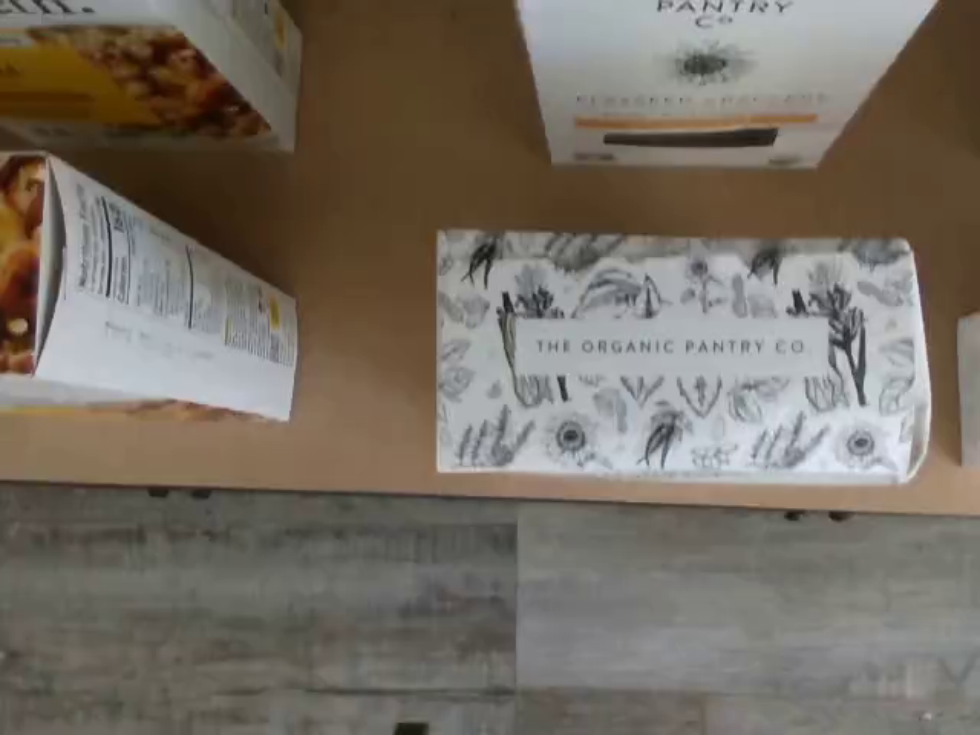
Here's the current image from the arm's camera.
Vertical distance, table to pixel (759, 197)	0 mm.
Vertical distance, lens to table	419 mm.
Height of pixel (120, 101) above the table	65 mm.
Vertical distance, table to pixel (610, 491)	0 mm.
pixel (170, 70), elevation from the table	95 mm.
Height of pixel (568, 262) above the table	186 mm.
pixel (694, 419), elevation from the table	186 mm.
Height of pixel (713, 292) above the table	190 mm.
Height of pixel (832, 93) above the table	86 mm.
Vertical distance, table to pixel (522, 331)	185 mm.
